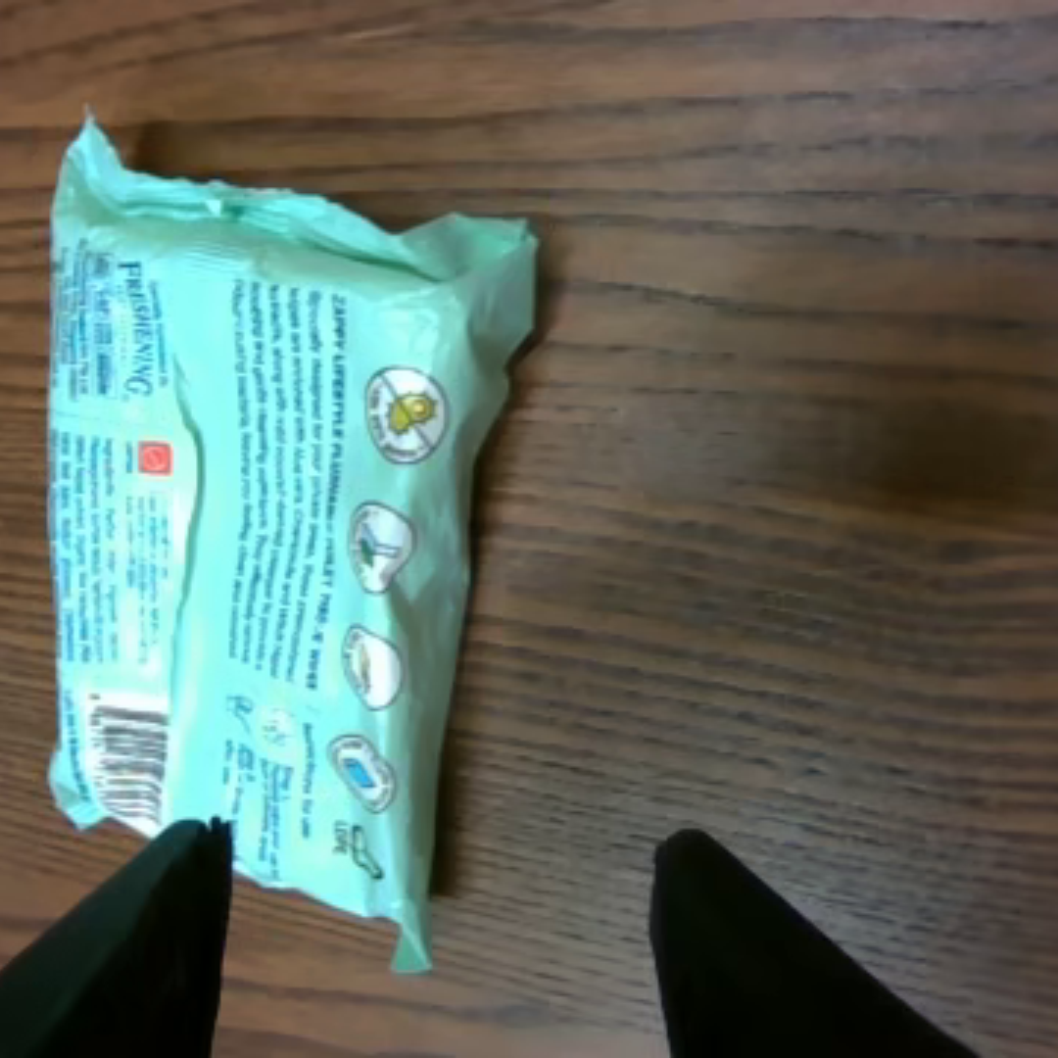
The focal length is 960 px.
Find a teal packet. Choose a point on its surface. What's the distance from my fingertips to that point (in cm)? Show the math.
Where the fingertips would meet: pixel (445, 875), depth ≈ 9.5 cm
Teal packet: pixel (283, 339), depth ≈ 13.0 cm
Forward = object depth - fingertip depth = 13.0 - 9.5 = 3.5 cm
Right of the fingertips ≈ -2.2 cm
Down from the fingertips ≈ -6.0 cm
Distance = √(forward² + right² + down²) = √(3.5² + (-2.2)² + (-6.0)²) = 7.3 cm
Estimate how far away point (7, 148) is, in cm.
17.2
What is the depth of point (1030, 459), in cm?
12.3
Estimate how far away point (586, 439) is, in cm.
14.4
